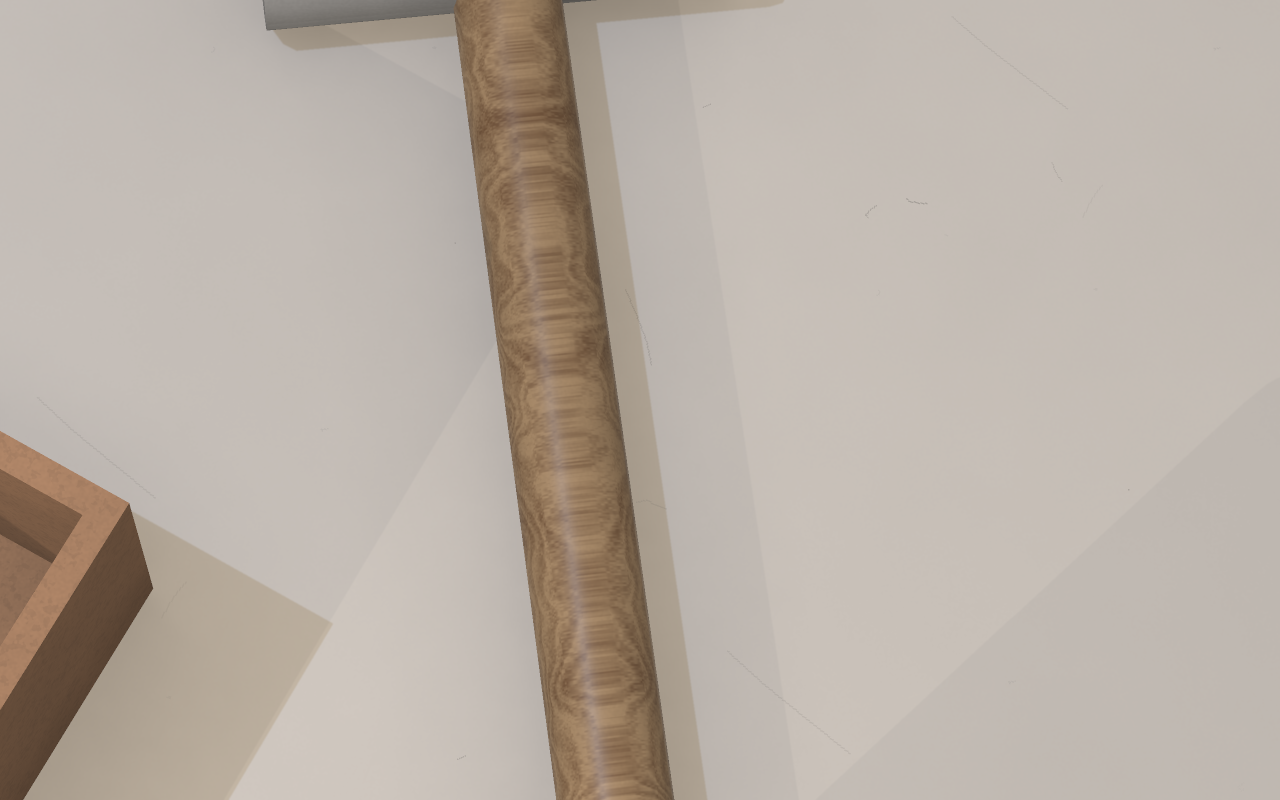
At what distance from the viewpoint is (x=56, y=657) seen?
619mm

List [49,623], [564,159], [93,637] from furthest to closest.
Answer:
[564,159], [93,637], [49,623]

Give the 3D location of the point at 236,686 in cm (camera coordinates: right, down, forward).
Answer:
(-8.7, 6.2, 67.6)

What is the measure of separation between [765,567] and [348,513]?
3.67 inches

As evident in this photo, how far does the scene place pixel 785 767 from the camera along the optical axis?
68.1 cm

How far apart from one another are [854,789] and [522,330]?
12.4 centimetres

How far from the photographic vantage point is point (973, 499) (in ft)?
2.304

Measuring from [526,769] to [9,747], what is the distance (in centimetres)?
11.6

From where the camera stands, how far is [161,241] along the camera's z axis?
27.66 inches

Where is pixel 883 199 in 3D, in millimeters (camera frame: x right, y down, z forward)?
(56, -46, 721)

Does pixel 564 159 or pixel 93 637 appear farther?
pixel 564 159

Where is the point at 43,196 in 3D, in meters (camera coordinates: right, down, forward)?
(-0.134, -0.046, 0.703)

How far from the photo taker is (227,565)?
2.241ft

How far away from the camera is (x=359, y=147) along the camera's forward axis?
2.339 feet

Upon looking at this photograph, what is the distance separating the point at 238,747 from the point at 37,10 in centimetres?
17.7

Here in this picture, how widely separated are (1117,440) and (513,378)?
0.459 ft

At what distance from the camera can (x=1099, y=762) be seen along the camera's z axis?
688mm

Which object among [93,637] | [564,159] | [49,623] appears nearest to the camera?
[49,623]

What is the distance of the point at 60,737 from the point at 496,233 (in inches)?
5.68

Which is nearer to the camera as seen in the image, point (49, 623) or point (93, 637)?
point (49, 623)

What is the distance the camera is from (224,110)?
713mm

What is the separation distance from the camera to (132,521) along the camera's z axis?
0.620 meters

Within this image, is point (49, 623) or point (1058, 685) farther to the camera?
point (1058, 685)
